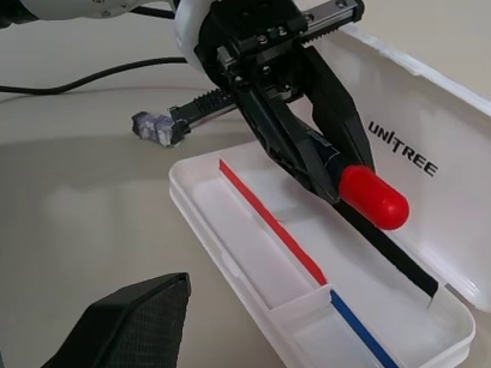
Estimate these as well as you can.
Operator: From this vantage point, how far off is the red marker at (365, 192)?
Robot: 7.7 in
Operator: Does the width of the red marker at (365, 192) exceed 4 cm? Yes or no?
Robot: No
